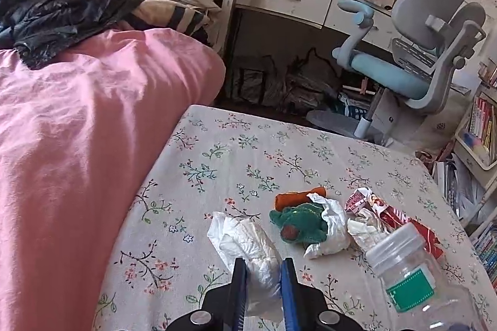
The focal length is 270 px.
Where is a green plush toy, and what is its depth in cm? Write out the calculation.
Pixel: (301, 224)
Endpoints: (280, 230), (324, 220)
Span in the image = sqrt((324 - 280)^2 + (230 - 220)^2) = 45 px
True span ≈ 4.5 cm
Distance from the camera = focal length * true span / span in the image = 270 * 4.5 / 45 = 27.0 cm
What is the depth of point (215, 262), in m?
0.230
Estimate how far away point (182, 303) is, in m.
0.193
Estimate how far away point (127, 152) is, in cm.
27.5
